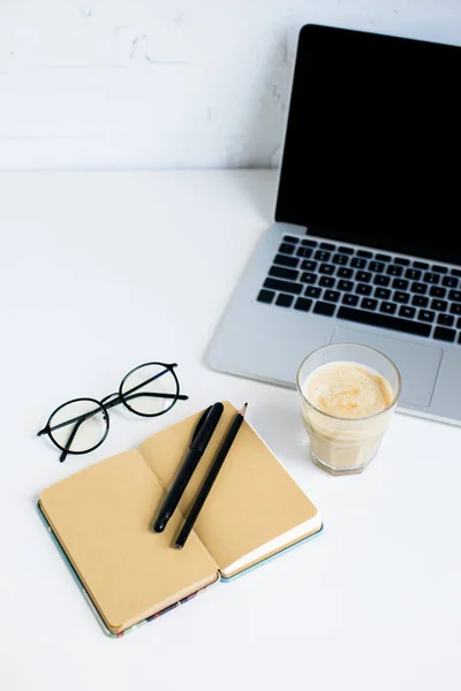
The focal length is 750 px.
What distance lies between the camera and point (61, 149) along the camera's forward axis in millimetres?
1087

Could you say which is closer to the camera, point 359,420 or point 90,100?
point 359,420

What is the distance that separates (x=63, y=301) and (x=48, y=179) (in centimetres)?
27

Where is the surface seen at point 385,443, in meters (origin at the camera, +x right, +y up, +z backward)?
(0.16, -0.10, -0.77)

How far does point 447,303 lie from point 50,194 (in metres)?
0.57

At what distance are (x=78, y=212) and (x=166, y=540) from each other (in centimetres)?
54

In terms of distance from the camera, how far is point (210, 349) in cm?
85

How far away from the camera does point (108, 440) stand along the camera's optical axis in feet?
2.52

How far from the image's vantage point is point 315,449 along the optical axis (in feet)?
2.43

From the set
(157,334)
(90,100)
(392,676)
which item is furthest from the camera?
(90,100)

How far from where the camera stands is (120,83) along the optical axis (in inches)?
40.0

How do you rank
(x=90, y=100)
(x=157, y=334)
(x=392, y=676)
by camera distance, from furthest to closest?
(x=90, y=100)
(x=157, y=334)
(x=392, y=676)

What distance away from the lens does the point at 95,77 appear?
101cm

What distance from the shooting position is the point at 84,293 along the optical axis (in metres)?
0.92

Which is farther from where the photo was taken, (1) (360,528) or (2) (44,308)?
(2) (44,308)

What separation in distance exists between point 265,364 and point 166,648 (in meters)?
0.32

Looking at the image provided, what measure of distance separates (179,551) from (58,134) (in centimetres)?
67

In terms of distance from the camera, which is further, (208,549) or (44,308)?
(44,308)

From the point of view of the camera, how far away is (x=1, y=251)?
0.98 metres

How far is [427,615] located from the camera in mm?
646

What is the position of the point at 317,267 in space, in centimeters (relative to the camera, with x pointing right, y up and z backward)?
(11, 10, -92)

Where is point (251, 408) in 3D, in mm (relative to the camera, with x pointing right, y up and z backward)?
(23, -67, -797)

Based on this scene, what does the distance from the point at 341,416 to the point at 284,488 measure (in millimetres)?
88
